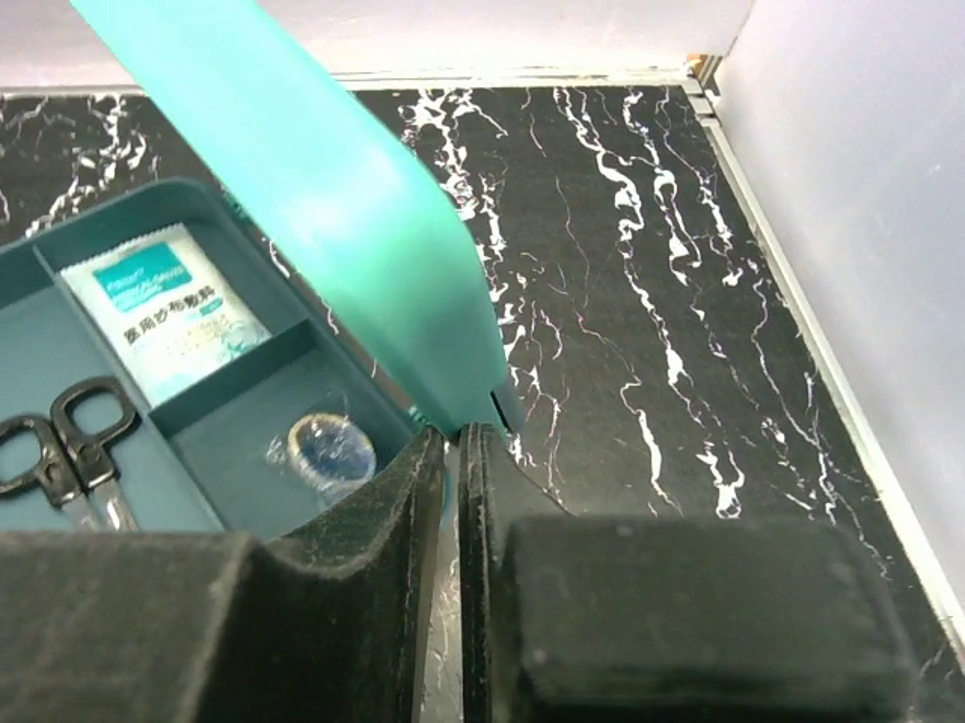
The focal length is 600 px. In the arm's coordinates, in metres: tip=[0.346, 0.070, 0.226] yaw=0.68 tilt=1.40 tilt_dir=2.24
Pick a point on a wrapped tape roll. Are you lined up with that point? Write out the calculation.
Wrapped tape roll: pixel (329, 449)
Going straight down, the gripper lands at: (451, 433)
Gap right in the picture ≈ -0.046 m
Gap up in the picture ≈ 0.032 m, after correcting for the viewing angle (in raw pixels, the point is below the landing spot)
Picture right, in the arm's axes = (cos(yaw), sin(yaw)) = (cos(0.68), sin(0.68)) = (0.778, 0.629)
Picture up, in the arm's axes = (-sin(yaw), cos(yaw)) = (-0.629, 0.778)
Move = gap right × picture right + gap up × picture up = -0.046 × (0.778, 0.629) + 0.032 × (-0.629, 0.778) = (-0.056, -0.004) m
Goal = tip + move = (0.346, 0.070) + (-0.056, -0.004) = (0.290, 0.066) m
Distance to move = √((-0.056)² + (-0.004)²) = 0.056 m
Lined up (within 0.02 m)? 0.056 ≥ 0.02, so no
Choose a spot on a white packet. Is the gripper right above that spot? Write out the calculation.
White packet: pixel (168, 300)
Going straight down, the gripper lands at: (451, 433)
Gap right in the picture ≈ -0.129 m
Gap up in the picture ≈ 0.104 m
Picture right, in the arm's axes = (cos(yaw), sin(yaw)) = (cos(0.68), sin(0.68)) = (0.778, 0.629)
Picture up, in the arm's axes = (-sin(yaw), cos(yaw)) = (-0.629, 0.778)
Move = gap right × picture right + gap up × picture up = -0.129 × (0.778, 0.629) + 0.104 × (-0.629, 0.778) = (-0.166, 0.000) m
Goal = tip + move = (0.346, 0.070) + (-0.166, 0.000) = (0.180, 0.070) m
Distance to move = √((-0.166)² + 0.000²) = 0.166 m
Lined up (within 0.02 m)? 0.166 ≥ 0.02, so no
